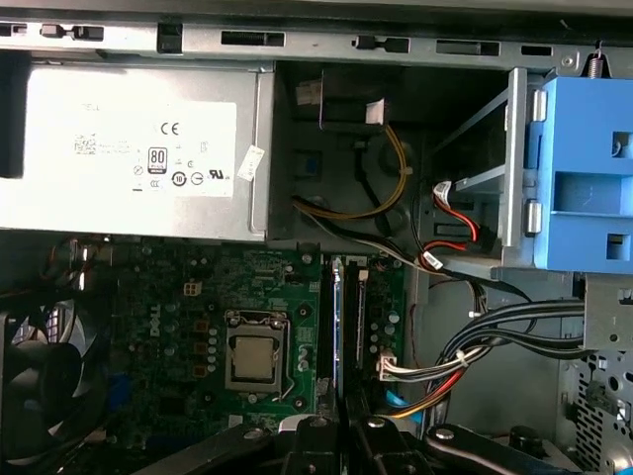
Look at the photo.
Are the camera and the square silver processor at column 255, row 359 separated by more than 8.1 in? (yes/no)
Yes
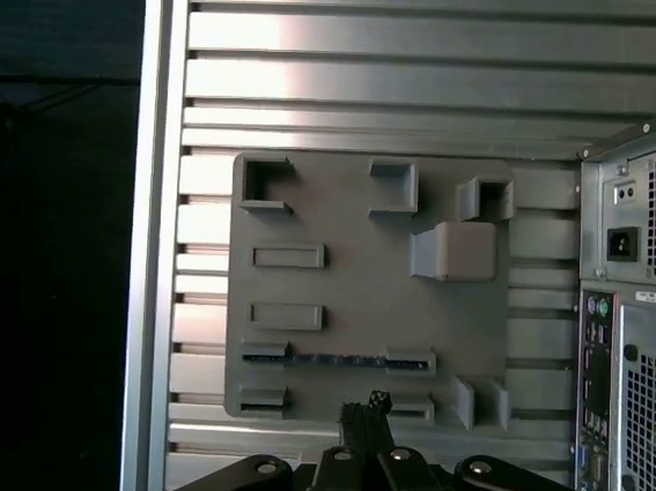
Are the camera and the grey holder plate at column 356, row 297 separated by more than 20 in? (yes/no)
No
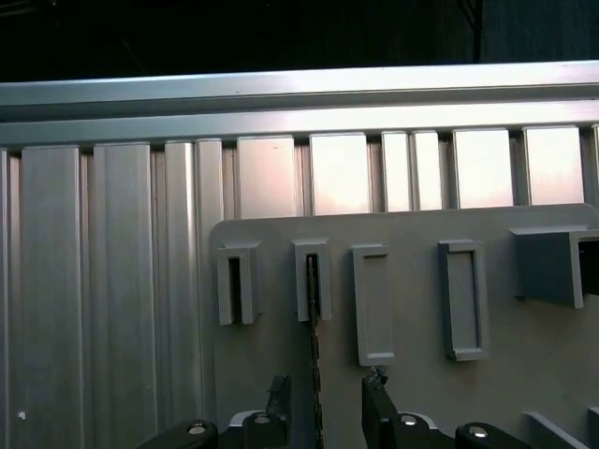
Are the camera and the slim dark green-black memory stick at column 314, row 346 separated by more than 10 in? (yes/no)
No
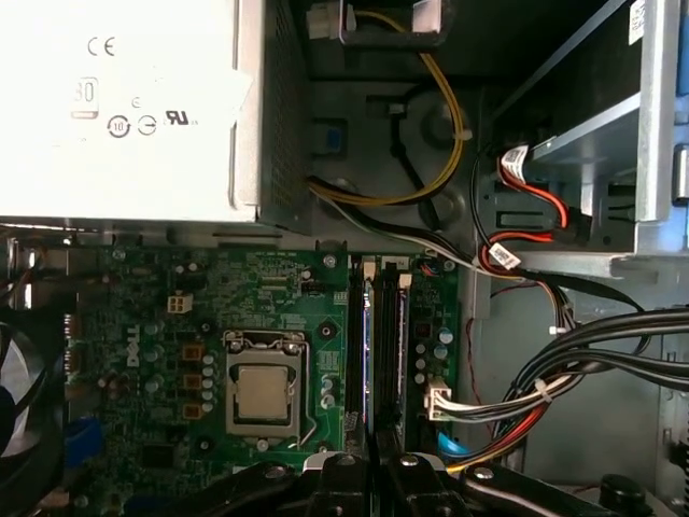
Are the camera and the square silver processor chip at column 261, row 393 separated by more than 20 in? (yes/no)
No
